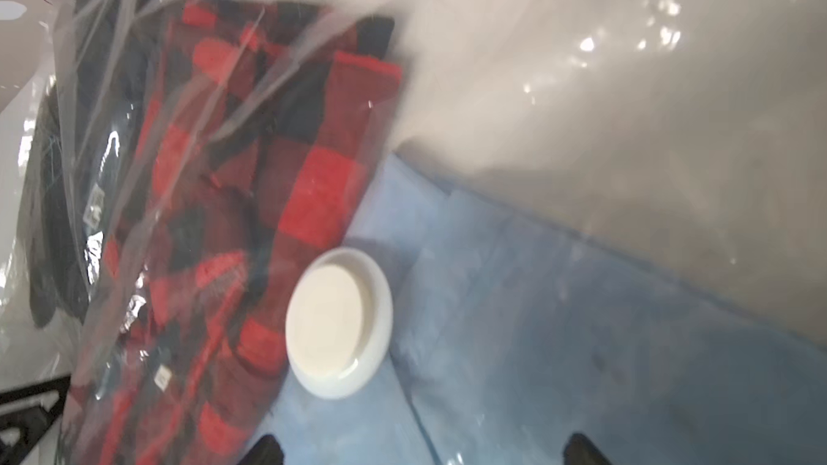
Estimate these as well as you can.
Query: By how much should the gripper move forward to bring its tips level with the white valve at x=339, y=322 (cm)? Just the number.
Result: 5.7
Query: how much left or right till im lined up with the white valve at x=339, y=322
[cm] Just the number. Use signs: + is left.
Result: +2.9
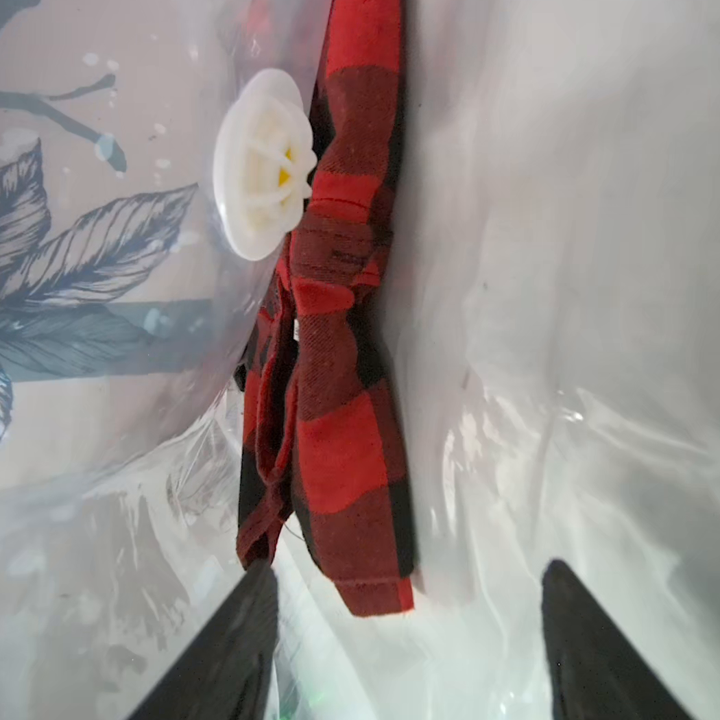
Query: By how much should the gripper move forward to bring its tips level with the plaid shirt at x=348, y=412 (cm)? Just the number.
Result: 10.4
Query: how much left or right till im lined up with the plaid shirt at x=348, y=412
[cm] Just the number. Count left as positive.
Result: +2.5
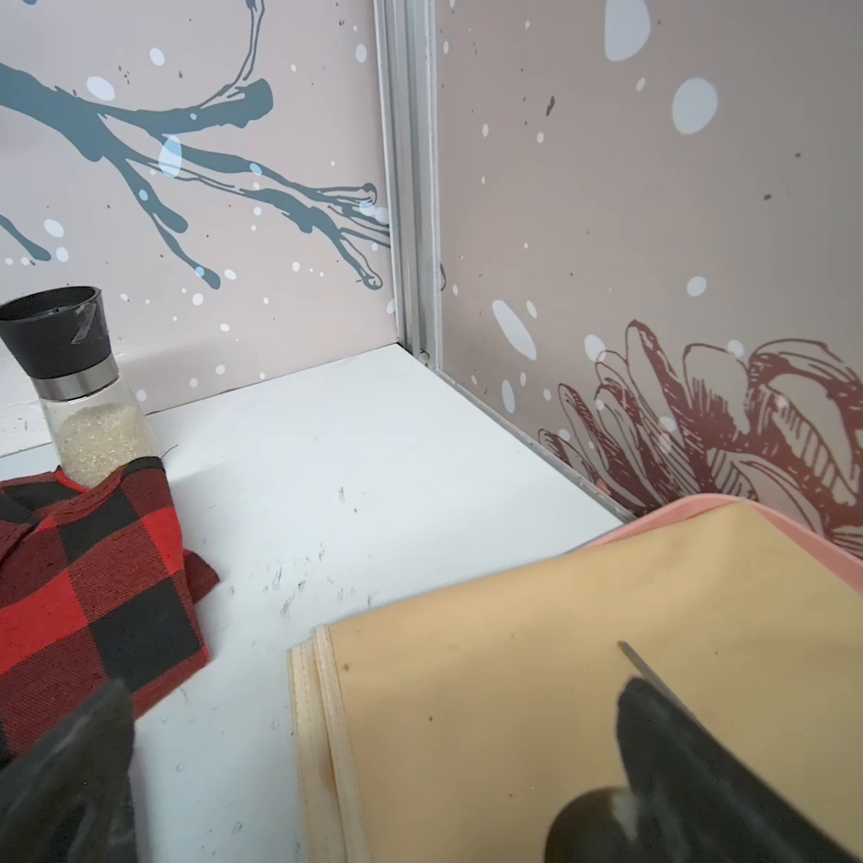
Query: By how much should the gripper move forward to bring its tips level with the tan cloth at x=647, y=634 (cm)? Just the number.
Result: 9.8
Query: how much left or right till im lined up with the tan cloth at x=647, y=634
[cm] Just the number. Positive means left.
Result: -12.8
